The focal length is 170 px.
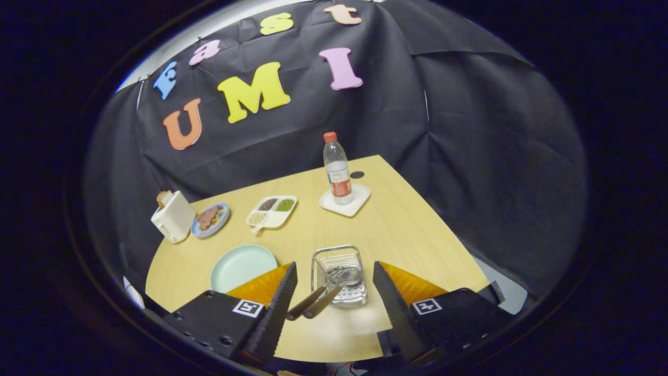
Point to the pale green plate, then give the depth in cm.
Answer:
(242,265), 34.1 cm

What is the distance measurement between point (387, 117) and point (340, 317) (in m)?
0.97

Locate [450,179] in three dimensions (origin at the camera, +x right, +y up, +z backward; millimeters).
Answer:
(675, 60, -817)

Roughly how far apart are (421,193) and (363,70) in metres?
0.96

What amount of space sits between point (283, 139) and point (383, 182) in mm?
576

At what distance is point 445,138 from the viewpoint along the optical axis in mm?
742

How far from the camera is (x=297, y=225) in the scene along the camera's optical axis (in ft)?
1.53

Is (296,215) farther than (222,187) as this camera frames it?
No

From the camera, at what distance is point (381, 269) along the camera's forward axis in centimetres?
12.0

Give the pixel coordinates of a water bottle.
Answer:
[337,169]

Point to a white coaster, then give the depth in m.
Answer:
(358, 197), 0.515 m

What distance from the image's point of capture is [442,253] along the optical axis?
11.04 inches

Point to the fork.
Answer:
(309,299)

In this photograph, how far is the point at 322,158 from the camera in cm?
91.9

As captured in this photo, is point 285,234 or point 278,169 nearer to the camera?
point 285,234

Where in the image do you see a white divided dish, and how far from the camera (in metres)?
[271,210], 0.530 metres

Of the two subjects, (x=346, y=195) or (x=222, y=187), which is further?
(x=222, y=187)

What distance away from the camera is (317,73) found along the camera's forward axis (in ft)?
2.23

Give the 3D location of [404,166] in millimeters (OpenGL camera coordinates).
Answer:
(432, 153, -980)

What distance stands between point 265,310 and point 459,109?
0.96 m

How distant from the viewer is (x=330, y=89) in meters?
0.73

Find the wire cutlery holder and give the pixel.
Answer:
(335, 273)

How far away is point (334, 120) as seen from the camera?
825 millimetres
